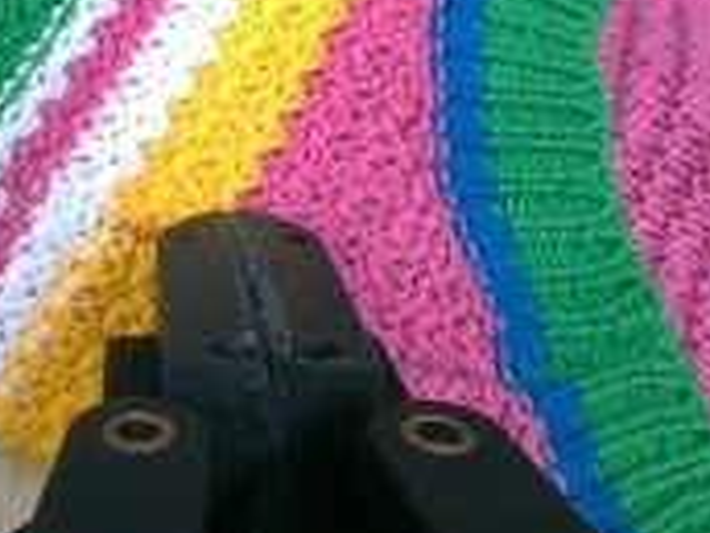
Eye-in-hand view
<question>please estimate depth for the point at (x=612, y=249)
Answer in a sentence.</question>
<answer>From the lens, the point at (x=612, y=249) is about 124 millimeters away.</answer>
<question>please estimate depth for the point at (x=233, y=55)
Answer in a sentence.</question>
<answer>From the lens, the point at (x=233, y=55) is about 116 millimeters away.</answer>
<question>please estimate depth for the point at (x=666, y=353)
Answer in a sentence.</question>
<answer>From the lens, the point at (x=666, y=353) is about 124 millimeters away.</answer>
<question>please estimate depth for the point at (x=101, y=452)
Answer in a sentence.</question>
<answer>From the lens, the point at (x=101, y=452) is about 64 millimeters away.</answer>
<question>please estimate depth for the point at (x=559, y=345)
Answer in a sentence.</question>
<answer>From the lens, the point at (x=559, y=345) is about 119 millimeters away.</answer>
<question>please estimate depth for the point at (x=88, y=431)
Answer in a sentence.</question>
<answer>From the lens, the point at (x=88, y=431) is about 66 millimeters away.</answer>
